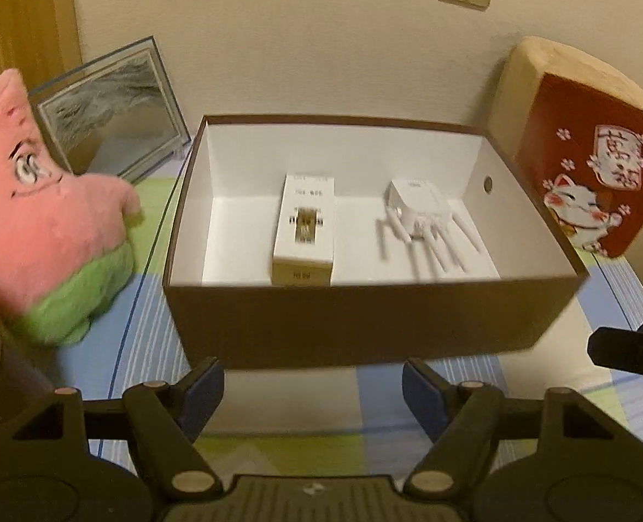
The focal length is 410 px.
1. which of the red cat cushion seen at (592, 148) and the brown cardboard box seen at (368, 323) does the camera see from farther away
red cat cushion
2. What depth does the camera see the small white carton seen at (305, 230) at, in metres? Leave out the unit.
0.416
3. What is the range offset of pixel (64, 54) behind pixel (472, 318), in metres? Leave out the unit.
0.100
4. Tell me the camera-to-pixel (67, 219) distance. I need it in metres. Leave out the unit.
0.277
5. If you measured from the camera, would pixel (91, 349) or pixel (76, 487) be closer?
pixel (76, 487)
